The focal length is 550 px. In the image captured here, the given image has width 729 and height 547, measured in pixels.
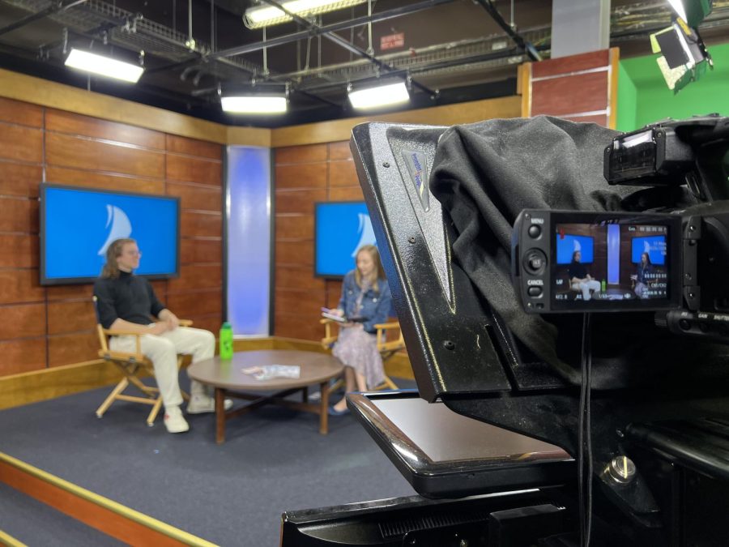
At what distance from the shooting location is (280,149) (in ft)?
21.1

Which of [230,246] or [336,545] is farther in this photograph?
[230,246]

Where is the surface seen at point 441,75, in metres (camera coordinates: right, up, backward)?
(0.82, 2.09, -5.80)

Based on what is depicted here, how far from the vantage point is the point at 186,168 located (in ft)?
19.2

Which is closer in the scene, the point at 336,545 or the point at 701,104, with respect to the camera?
the point at 336,545

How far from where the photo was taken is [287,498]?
9.38 feet

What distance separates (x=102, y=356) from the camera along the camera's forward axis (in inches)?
161

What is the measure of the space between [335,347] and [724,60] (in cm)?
386

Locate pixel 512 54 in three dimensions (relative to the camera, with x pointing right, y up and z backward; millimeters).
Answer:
(1243, 1839, -4602)

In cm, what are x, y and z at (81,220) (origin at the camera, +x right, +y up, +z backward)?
(-249, 46, -480)

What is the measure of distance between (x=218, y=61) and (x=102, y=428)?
10.8 feet

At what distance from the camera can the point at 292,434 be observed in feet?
12.5

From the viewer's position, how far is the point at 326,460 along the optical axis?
3.37 metres

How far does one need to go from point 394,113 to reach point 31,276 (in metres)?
3.81

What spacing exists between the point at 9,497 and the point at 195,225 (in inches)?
139

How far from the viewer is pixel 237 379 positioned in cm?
357

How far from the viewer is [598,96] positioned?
145 inches

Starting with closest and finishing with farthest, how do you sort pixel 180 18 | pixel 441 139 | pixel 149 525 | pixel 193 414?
pixel 441 139, pixel 149 525, pixel 193 414, pixel 180 18

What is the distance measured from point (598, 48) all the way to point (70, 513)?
4252mm

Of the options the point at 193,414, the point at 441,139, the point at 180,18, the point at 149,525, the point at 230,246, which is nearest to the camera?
the point at 441,139

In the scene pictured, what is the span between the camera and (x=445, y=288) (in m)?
0.80

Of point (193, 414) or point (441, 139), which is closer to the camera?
point (441, 139)

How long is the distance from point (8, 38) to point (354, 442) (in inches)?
177
